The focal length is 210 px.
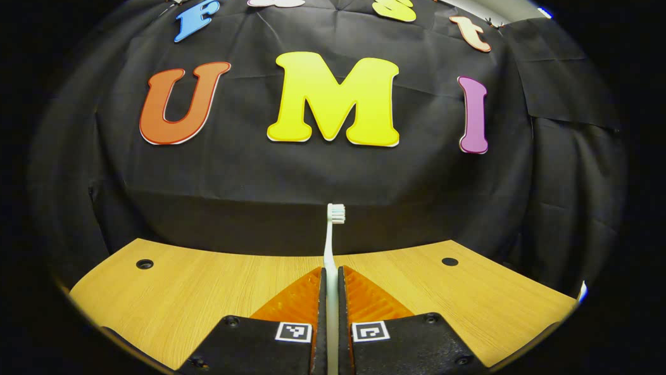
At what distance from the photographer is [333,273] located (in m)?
0.130

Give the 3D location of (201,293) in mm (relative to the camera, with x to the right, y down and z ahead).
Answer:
(-249, 229, 272)

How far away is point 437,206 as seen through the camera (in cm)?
54.1

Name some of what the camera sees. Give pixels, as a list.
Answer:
- toothbrush (330, 237)

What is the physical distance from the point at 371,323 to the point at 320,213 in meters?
0.414

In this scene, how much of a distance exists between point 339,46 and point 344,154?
0.369 meters

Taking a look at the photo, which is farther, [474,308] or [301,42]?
[301,42]

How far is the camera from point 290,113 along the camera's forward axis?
17.50 inches

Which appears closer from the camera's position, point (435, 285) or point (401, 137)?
point (435, 285)

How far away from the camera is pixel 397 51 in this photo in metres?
0.479

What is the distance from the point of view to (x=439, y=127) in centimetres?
50.8

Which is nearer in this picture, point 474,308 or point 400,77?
point 474,308

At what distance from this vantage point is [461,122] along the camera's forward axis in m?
0.510

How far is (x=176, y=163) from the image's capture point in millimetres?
391

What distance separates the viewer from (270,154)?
44.3 centimetres

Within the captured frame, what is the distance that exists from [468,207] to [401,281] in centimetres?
38.6

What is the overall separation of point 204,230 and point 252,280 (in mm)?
197

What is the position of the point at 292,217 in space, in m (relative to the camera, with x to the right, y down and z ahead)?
(-0.096, 0.080, 0.464)
